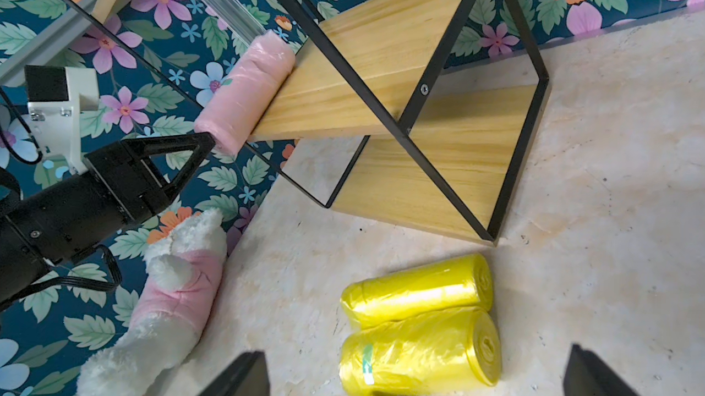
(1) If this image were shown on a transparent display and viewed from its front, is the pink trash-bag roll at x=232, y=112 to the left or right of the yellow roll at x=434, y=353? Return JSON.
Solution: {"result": "left"}
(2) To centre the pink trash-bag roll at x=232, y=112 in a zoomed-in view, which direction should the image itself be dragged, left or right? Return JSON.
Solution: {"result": "right"}
